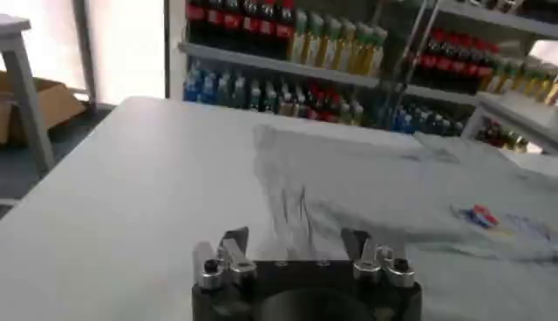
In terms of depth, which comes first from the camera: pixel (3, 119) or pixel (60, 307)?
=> pixel (60, 307)
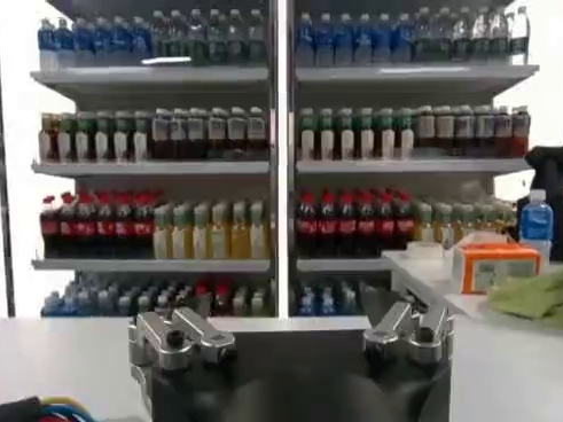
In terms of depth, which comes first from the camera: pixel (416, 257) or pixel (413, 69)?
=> pixel (416, 257)
